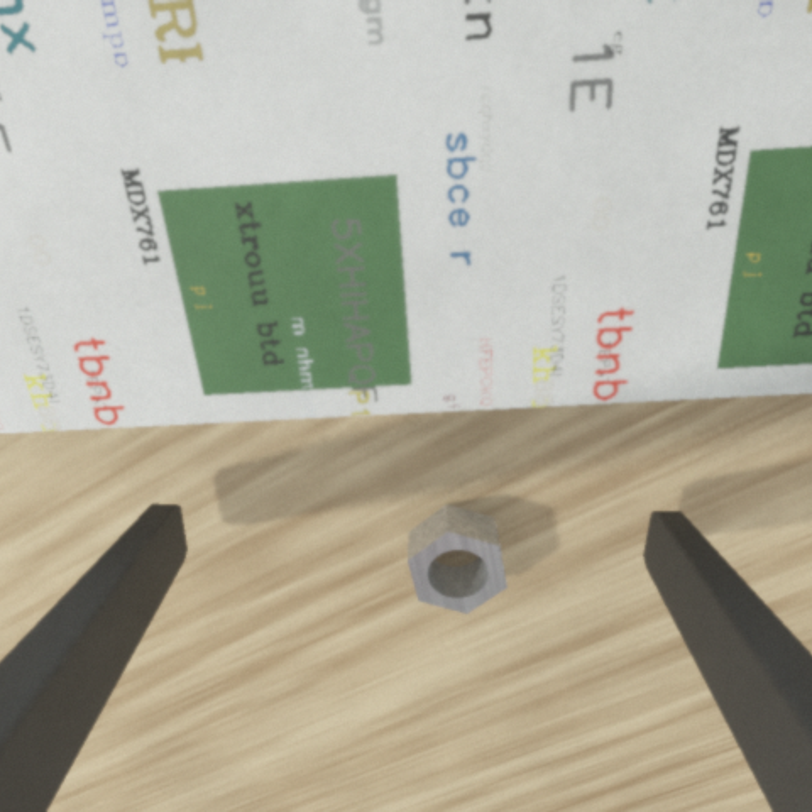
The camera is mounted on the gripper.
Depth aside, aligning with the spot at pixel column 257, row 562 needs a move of 3 cm left and 1 cm down.
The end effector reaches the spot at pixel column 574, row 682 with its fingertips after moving 3 cm right, 4 cm down and 1 cm forward.
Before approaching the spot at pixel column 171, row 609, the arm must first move 5 cm left and 2 cm down.
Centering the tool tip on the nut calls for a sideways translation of 1 cm right.
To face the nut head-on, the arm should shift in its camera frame down.
